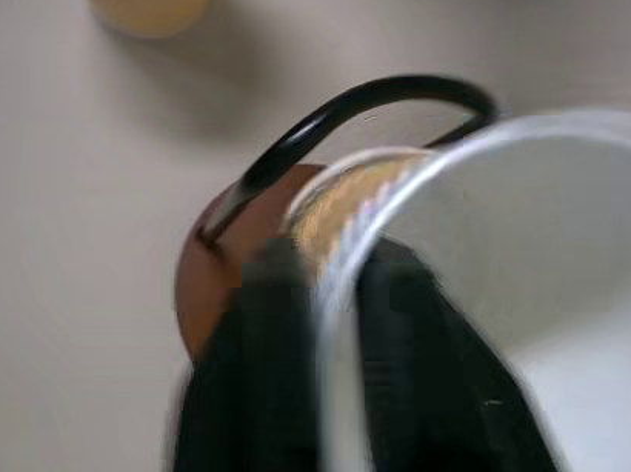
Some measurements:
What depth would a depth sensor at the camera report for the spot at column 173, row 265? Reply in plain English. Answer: The distance between the lens and the spot at column 173, row 265 is 24.5 centimeters.
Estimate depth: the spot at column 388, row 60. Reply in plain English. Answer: The depth of the spot at column 388, row 60 is 27.9 centimeters.
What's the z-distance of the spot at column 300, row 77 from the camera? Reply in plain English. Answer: The picture puts the spot at column 300, row 77 at a depth of 26.7 centimeters.
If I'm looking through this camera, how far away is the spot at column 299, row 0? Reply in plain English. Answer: From the viewpoint of this photo, the spot at column 299, row 0 is 27.0 centimeters away.
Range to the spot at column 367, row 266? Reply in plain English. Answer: From the lens, the spot at column 367, row 266 is about 8.1 centimeters away.
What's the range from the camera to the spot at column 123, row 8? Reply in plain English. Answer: The spot at column 123, row 8 has a depth from the camera of 21.5 centimeters.
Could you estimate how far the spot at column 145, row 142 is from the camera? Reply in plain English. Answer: Relative to the camera, the spot at column 145, row 142 sits at a depth of 24.6 centimeters.
